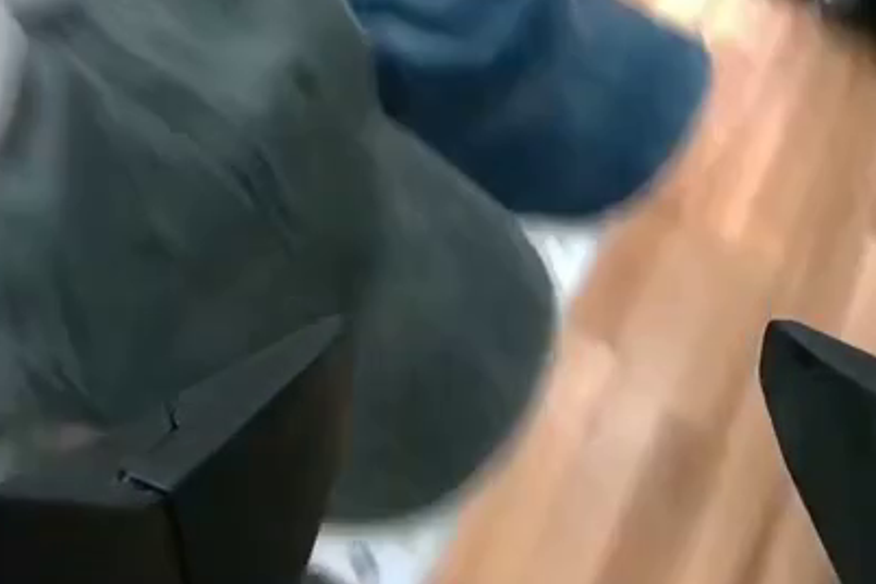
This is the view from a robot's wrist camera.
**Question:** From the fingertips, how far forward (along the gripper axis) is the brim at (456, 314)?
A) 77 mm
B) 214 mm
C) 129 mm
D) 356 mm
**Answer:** C

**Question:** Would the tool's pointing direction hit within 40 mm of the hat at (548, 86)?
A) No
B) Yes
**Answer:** B

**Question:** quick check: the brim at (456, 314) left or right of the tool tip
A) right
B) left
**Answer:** B

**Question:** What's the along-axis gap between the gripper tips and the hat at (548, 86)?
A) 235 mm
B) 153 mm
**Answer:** A

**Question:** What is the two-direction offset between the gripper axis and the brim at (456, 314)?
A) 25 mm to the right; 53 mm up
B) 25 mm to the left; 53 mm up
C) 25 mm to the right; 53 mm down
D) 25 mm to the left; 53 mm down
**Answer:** D

